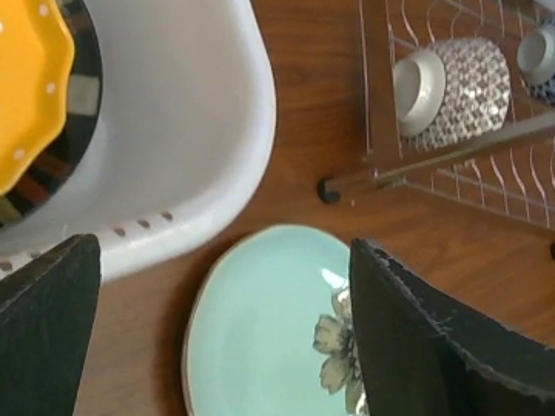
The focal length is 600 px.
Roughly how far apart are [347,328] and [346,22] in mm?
293

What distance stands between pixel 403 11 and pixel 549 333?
1.341 feet

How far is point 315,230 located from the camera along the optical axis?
48.1 cm

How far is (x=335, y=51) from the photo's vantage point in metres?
0.57

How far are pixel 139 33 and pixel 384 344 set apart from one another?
0.30 m

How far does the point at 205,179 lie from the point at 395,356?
7.74 inches

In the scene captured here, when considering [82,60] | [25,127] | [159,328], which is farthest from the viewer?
[159,328]

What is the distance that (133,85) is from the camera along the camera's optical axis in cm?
37.1

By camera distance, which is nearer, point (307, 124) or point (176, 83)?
point (176, 83)

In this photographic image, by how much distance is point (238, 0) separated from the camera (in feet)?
1.03

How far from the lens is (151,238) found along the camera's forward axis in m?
0.25

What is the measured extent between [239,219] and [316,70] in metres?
0.17

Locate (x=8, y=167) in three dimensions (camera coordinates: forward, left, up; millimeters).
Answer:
(326, 149, 23)

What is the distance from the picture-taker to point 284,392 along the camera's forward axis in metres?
0.46

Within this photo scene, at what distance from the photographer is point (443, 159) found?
427 millimetres

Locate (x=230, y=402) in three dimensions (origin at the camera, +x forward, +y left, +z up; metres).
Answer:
(0.426, 0.033, -0.133)

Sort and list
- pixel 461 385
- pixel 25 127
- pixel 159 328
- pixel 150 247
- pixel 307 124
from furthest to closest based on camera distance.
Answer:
pixel 307 124 → pixel 159 328 → pixel 25 127 → pixel 150 247 → pixel 461 385

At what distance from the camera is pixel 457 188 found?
0.61 metres

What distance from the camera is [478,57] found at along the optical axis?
472 mm

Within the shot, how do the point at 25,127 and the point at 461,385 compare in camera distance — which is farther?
the point at 25,127

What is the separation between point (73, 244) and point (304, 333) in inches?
14.37

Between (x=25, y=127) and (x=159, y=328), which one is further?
(x=159, y=328)

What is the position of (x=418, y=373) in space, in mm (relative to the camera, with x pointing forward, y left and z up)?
(92, -21, -24)
